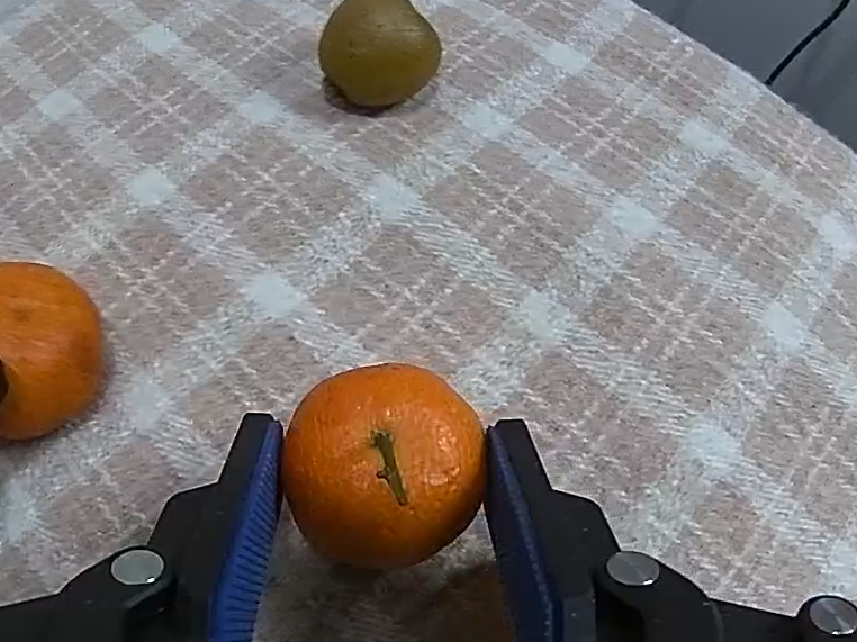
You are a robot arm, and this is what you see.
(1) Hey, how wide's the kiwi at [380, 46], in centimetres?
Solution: It's about 3.3 centimetres across.
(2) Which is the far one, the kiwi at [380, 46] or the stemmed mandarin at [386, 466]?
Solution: The more distant is the kiwi.
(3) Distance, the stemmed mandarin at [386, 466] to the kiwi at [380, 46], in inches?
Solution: About 4.3 inches, straight-line.
